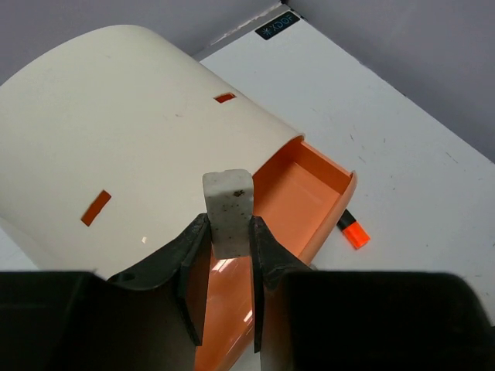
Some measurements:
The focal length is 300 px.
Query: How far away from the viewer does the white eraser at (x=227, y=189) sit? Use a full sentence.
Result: The distance between the camera and the white eraser at (x=227, y=189) comes out to 4.7 in.
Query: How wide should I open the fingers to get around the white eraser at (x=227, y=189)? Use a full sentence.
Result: A gripper closing on the white eraser at (x=227, y=189) needs an opening of about 0.7 in.
